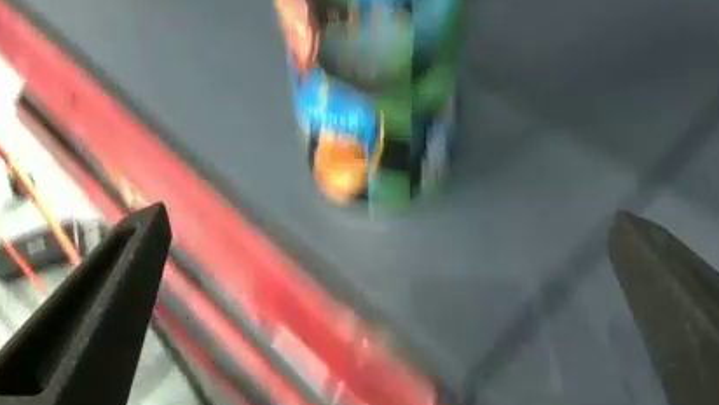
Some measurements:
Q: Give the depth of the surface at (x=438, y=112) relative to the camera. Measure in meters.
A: Its depth is about 0.227m.
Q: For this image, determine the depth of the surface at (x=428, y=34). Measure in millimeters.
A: 190mm.
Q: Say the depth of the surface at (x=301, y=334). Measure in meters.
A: The surface at (x=301, y=334) sits about 0.265m away.
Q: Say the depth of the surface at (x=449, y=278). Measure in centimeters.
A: Estimated at 24.3cm.
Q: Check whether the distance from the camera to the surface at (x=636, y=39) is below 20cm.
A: no
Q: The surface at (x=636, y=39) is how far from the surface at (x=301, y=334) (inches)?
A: I'd say 9.4in.
